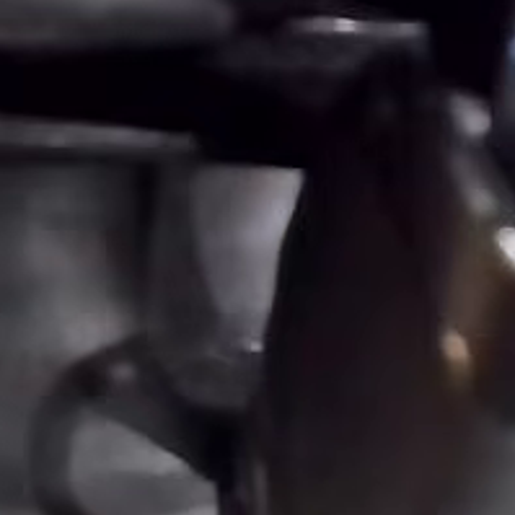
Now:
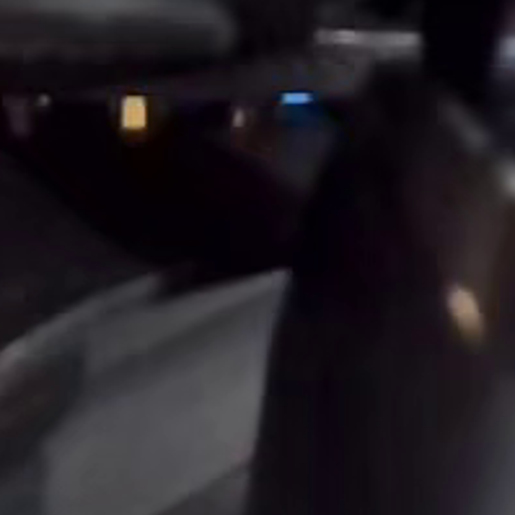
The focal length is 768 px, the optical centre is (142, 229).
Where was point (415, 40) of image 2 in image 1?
on the gripper
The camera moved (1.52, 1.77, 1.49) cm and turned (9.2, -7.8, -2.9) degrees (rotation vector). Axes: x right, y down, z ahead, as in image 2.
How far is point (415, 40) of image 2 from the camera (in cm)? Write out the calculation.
Same point in image 1: it moves with the camera, so can't triangulate
Depth: about 5.1 cm
